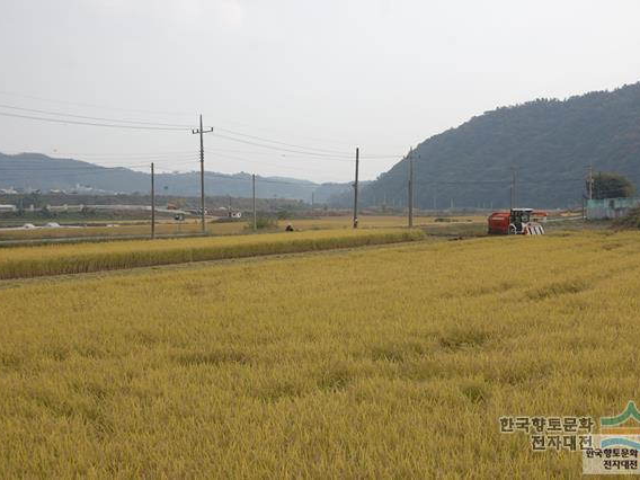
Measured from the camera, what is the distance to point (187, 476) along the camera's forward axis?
310cm

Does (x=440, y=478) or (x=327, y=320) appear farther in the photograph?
(x=327, y=320)

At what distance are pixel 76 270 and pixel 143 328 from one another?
13.6 metres

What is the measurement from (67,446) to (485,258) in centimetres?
1680

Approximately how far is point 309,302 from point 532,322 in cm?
400

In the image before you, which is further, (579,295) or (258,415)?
(579,295)

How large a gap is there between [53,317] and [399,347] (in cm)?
622

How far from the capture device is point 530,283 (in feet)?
38.1

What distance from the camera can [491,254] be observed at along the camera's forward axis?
2030 cm

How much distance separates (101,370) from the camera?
17.9 feet

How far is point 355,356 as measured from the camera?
5.75m

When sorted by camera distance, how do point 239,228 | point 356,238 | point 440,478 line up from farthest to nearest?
point 239,228
point 356,238
point 440,478

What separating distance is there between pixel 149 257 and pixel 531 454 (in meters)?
20.4

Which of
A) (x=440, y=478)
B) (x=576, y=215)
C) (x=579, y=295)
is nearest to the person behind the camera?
(x=440, y=478)

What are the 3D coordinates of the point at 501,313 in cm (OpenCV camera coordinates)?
(283, 115, 789)

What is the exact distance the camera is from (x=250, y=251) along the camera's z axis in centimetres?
2604

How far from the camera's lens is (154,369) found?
5.50 m

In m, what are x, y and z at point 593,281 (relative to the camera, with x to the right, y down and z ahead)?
(6.52, 0.98, 12.08)

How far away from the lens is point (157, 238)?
109 ft

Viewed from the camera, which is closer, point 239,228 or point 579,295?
point 579,295

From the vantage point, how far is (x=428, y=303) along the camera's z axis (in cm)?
910

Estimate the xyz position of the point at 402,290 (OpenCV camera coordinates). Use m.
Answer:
(1.79, 1.08, 11.01)

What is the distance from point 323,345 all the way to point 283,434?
2.50 metres
